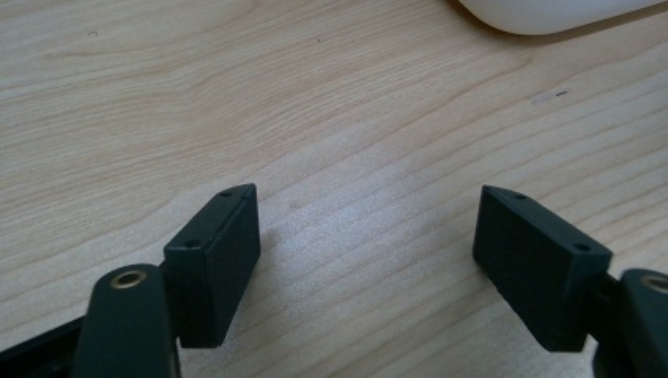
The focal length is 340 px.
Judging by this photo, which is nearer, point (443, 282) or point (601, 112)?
point (443, 282)

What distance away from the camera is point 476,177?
0.12 m

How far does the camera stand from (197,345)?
6.9 centimetres

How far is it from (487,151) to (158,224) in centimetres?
11.8

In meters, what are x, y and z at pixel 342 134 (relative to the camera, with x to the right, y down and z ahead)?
(0.003, -0.021, 0.130)

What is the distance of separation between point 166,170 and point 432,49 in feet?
0.40

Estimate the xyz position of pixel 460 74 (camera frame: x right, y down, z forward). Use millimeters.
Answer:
(54, -49, 145)

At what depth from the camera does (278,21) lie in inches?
6.31

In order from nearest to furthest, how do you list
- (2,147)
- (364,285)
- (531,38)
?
1. (364,285)
2. (2,147)
3. (531,38)

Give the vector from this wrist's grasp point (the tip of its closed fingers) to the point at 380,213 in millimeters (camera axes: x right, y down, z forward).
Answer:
(6, 1, 1)

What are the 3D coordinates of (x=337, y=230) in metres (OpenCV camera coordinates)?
(0.001, 0.013, 0.112)

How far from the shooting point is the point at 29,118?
132 millimetres

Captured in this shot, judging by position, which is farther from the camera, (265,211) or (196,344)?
(265,211)

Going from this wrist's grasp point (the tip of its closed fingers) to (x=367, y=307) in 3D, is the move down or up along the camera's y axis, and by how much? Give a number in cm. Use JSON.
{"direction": "down", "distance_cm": 2.7}

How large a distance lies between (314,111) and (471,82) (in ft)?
0.22

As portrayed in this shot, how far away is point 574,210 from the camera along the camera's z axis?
11.5 cm

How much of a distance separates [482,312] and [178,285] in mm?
82

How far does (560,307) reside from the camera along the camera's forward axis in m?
0.06

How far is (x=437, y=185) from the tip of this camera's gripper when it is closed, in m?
0.03

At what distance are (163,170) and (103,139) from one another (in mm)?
29

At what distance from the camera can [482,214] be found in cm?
8.7

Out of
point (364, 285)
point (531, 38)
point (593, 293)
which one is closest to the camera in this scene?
point (593, 293)

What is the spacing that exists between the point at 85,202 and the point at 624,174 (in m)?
0.19

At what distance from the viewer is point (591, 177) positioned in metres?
0.12

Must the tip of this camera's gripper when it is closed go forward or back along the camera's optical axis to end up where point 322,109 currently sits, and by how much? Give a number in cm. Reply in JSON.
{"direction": "forward", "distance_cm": 2.2}

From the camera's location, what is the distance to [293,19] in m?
0.16

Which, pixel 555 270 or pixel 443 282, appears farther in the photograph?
pixel 443 282
